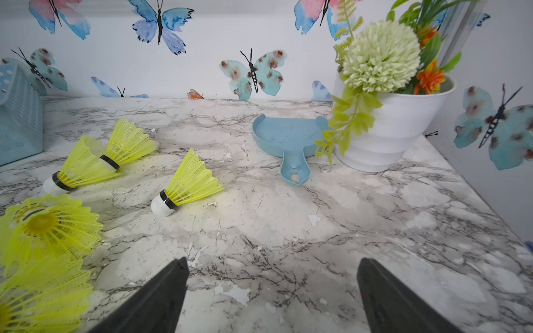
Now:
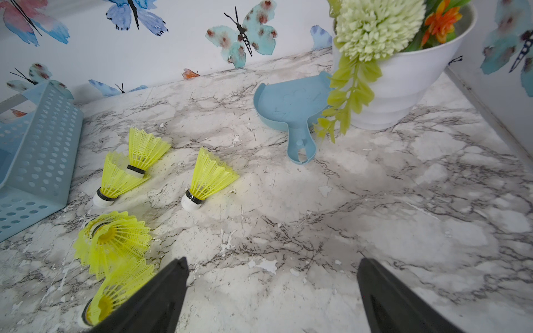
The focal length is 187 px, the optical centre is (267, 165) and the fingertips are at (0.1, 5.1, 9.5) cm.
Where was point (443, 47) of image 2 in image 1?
[433, 97]
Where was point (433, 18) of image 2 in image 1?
[423, 74]
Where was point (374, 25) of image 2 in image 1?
[378, 59]
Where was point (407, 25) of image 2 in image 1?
[406, 66]
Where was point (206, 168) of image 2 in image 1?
[192, 168]
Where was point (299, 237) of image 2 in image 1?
[280, 265]
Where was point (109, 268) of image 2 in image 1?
[27, 267]
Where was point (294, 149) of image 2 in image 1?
[287, 171]
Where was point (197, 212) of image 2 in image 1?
[166, 219]
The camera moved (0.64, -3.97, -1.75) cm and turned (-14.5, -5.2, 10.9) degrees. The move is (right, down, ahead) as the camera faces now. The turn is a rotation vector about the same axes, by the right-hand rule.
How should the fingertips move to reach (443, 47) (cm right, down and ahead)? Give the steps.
In image 1: (433, 97)
Lens distortion: small
Corrected for the turn = (433, 97) rotated by (14.5, 5.2, -10.9) degrees = (474, -18)
Shift in y = -18 − 47 = -65 px
Pixels from centre = -18 − 165 = -183 px
Depth = (focal length × move down − pixels from centre × move ahead) ÷ shift = (187 × (-3.97) − (-183) × (-1.75)) ÷ (-65) = (-742.39 − 320.25) ÷ (-65) = -1062.64 ÷ (-65) = 16.3 cm
Right of the camera ≈ 15.4 cm
Down from the camera ≈ -9.6 cm
Offset = (right, down, depth) − fingertips = (15.4, -9.6, 16.3) − (0.1, 5.1, 9.5) = (15.3, -14.7, 6.8) cm
Would the fingertips close on that exact spot? no
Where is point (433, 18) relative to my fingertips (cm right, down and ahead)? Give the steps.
In image 1: (423, 74)
Lens distortion: small
Corrected for the turn = (423, 74) rotated by (14.5, 5.2, -10.9) degrees = (462, -50)
Shift in y = -50 − 18 = -68 px
Pixels from centre = -50 − 165 = -215 px
Depth = (focal length × move down − pixels from centre × move ahead) ÷ shift = (187 × (-3.97) − (-215) × (-1.75)) ÷ (-68) = (-742.39 − 376.25) ÷ (-68) = -1118.64 ÷ (-68) = 16.5 cm
Right of the camera ≈ 14.7 cm
Down from the camera ≈ -12.2 cm
Offset = (right, down, depth) − fingertips = (14.7, -12.2, 16.5) − (0.1, 5.1, 9.5) = (14.6, -17.3, 7.0) cm
Would the fingertips close on that exact spot? no
